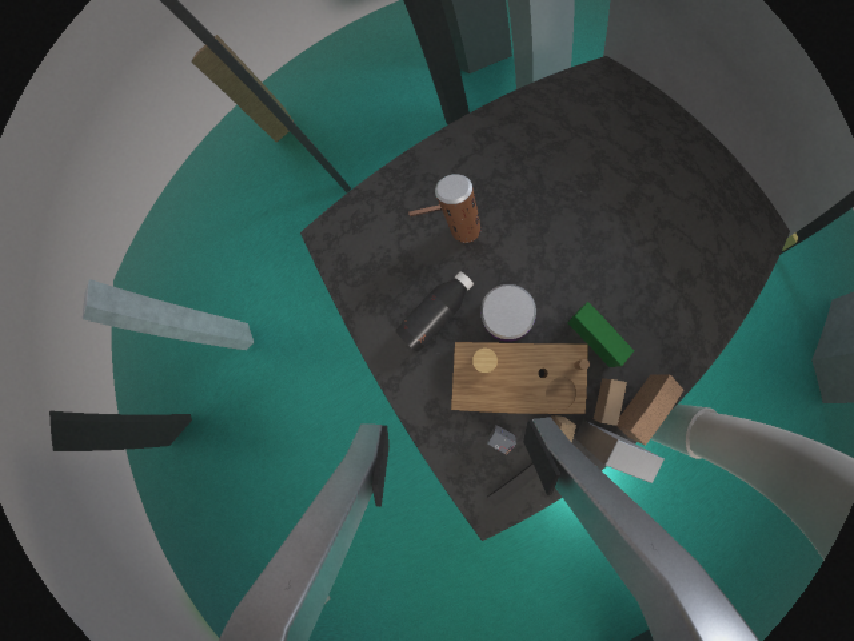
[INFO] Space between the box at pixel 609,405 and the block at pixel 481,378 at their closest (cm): 3 cm
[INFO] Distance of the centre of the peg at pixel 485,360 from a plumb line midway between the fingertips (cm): 4 cm
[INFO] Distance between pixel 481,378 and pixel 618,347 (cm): 21 cm
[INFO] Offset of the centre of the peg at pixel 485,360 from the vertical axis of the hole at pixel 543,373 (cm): 9 cm
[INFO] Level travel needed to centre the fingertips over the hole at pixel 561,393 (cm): 10 cm
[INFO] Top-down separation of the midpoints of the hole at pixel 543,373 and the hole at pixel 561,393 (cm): 4 cm
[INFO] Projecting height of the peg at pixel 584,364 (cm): 3 cm
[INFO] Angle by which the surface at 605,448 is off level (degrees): 89°
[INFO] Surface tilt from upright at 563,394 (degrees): 90°
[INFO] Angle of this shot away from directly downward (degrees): 18°
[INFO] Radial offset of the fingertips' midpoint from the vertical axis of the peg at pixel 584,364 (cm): 14 cm
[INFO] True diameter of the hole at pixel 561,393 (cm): 5 cm
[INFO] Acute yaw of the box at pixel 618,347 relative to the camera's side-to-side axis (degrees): 48°
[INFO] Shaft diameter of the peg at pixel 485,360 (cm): 3 cm
